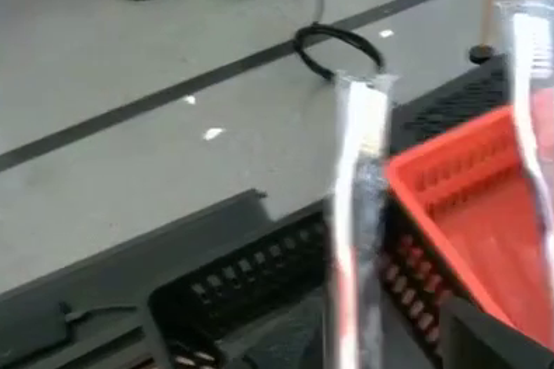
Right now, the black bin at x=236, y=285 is 0.094 m from the gripper tips.
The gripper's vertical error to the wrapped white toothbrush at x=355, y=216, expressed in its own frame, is 0.002 m up.
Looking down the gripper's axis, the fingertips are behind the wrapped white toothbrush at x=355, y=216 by 0.068 m.
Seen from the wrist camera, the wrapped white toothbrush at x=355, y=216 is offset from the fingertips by 0.004 m left.
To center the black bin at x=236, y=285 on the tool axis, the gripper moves 0.052 m left and 0.029 m down.
